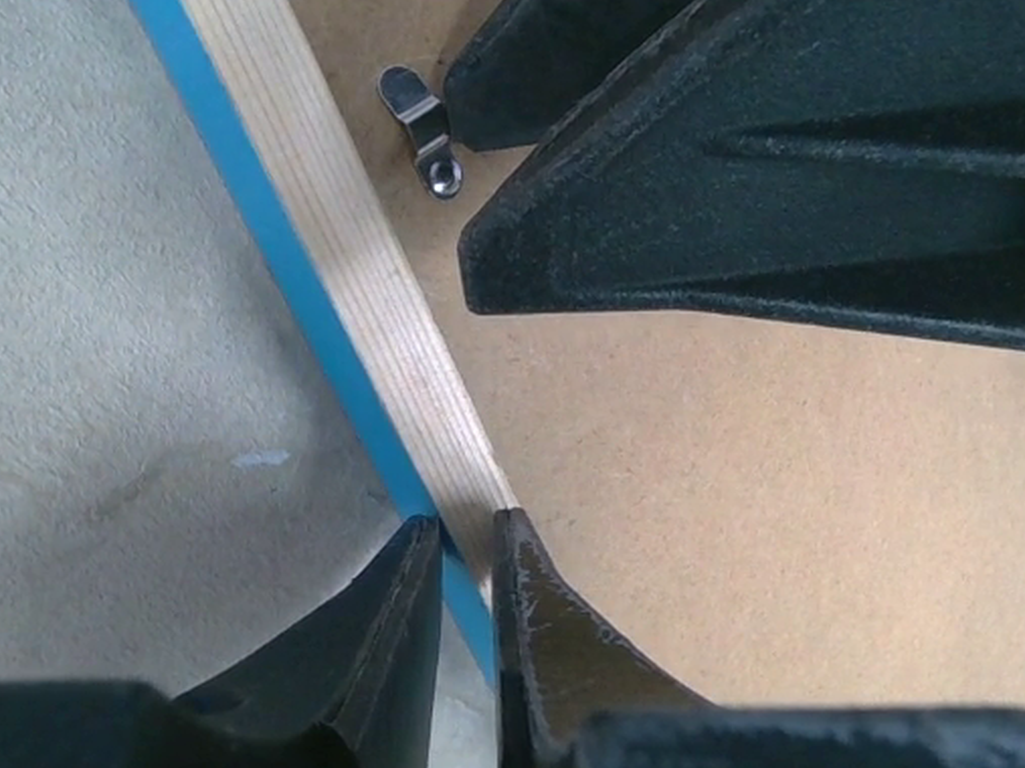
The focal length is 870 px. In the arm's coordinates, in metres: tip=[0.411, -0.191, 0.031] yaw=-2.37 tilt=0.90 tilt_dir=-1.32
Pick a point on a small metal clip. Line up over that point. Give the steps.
Small metal clip: at (415, 106)
Going straight down, the gripper lands at: (425, 510)
Gap right in the image ≈ -0.007 m
Gap up in the image ≈ 0.071 m
Image right, in the arm's axes = (cos(yaw), sin(yaw)) = (cos(-2.37), sin(-2.37)) = (-0.717, -0.697)
Image up, in the arm's axes = (-sin(yaw), cos(yaw)) = (0.697, -0.717)
Move = gap right × image right + gap up × image up = -0.007 × (-0.717, -0.697) + 0.071 × (0.697, -0.717) = (0.055, -0.046) m
Target = tip + move = (0.411, -0.191) + (0.055, -0.046) = (0.466, -0.237) m
Distance to move = √(0.055² + (-0.046)²) = 0.072 m
Lined up before moving (within 0.02 m)? 0.072 ≥ 0.02, so no
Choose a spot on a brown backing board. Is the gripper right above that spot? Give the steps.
Brown backing board: at (868, 520)
Going straight down, the gripper lands at: (425, 510)
Gap right in the image ≈ 0.133 m
Gap up in the image ≈ -0.019 m
Image right, in the arm's axes = (cos(yaw), sin(yaw)) = (cos(-2.37), sin(-2.37)) = (-0.717, -0.697)
Image up, in the arm's axes = (-sin(yaw), cos(yaw)) = (0.697, -0.717)
Move = gap right × image right + gap up × image up = 0.133 × (-0.717, -0.697) + (-0.019) × (0.697, -0.717) = (-0.109, -0.079) m
Target = tip + move = (0.411, -0.191) + (-0.109, -0.079) = (0.302, -0.270) m
Distance to move = √((-0.109)² + (-0.079)²) = 0.135 m
Lined up (within 0.02 m)? 0.135 ≥ 0.02, so no
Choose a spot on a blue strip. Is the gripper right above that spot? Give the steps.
Blue strip: at (373, 423)
Going straight down, the gripper lands at: (425, 510)
Gap right in the image ≈ -0.014 m
Gap up in the image ≈ 0.017 m
Image right, in the arm's axes = (cos(yaw), sin(yaw)) = (cos(-2.37), sin(-2.37)) = (-0.717, -0.697)
Image up, in the arm's axes = (-sin(yaw), cos(yaw)) = (0.697, -0.717)
Move = gap right × image right + gap up × image up = -0.014 × (-0.717, -0.697) + 0.017 × (0.697, -0.717) = (0.022, -0.002) m
Target = tip + move = (0.411, -0.191) + (0.022, -0.002) = (0.433, -0.193) m
Distance to move = √(0.022² + (-0.002)²) = 0.022 m
Lined up (within 0.02 m)? 0.022 ≥ 0.02, so no
